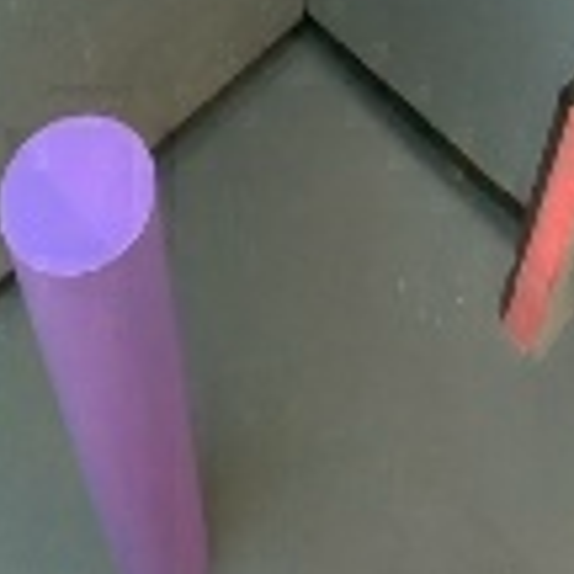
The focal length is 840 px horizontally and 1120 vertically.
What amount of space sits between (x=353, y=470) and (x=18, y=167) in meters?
0.172

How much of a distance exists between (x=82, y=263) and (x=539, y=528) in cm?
20.0

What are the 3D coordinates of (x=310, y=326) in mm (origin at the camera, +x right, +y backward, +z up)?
(10, -336, -12)

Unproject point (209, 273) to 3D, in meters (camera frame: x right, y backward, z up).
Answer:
(-0.032, -0.348, 0.004)

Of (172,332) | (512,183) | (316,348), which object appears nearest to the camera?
(172,332)

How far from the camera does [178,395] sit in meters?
0.211

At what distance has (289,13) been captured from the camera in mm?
405

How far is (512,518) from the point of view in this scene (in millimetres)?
299

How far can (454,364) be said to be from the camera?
32.9 cm

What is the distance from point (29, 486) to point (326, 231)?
5.63 inches

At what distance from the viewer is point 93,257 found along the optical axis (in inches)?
6.41

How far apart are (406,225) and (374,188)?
0.020 meters

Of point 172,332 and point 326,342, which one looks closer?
point 172,332

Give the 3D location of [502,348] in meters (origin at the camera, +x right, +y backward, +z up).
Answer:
(0.086, -0.331, -0.018)

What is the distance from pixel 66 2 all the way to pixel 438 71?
162 millimetres

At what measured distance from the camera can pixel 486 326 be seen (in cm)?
33.6

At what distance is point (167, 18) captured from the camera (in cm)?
36.7

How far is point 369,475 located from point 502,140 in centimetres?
12.7

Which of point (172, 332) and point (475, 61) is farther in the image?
point (475, 61)

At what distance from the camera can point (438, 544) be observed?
0.968 feet

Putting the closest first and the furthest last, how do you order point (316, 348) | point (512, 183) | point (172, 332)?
1. point (172, 332)
2. point (316, 348)
3. point (512, 183)

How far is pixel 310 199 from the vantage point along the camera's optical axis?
14.41 inches
